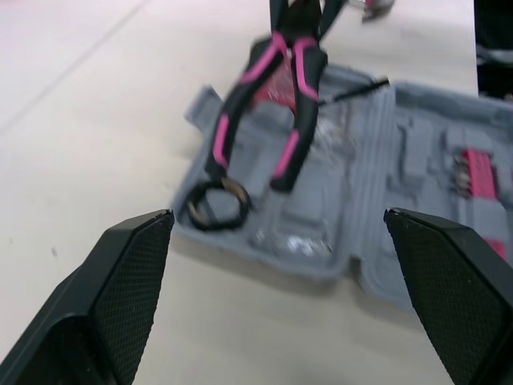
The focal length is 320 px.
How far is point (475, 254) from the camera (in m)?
0.066
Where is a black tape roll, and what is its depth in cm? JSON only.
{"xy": [227, 184], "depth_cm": 23.8}
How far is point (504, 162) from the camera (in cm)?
25.1
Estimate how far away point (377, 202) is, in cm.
22.7
